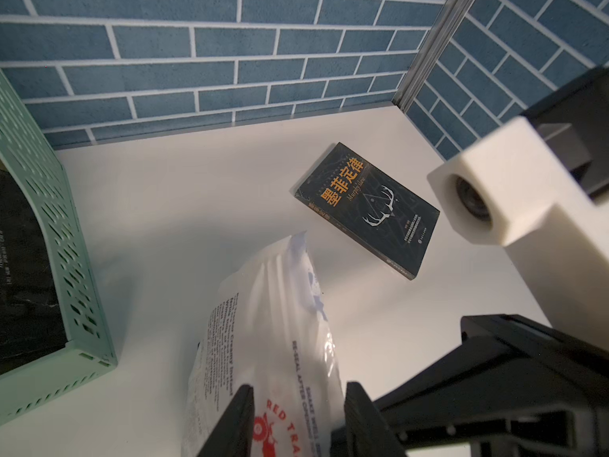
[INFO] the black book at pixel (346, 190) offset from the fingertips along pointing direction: 0.341m.
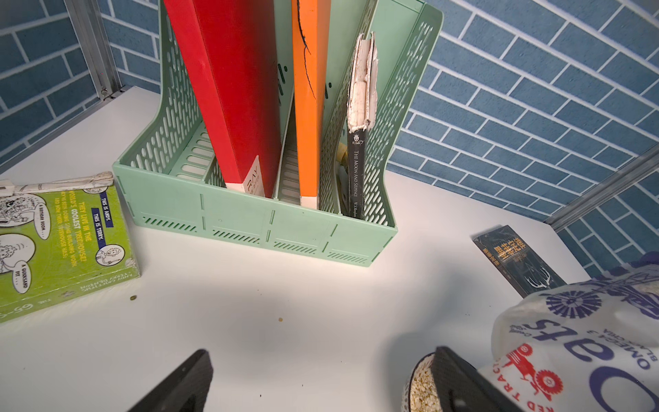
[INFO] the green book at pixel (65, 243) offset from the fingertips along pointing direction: 0.133m.
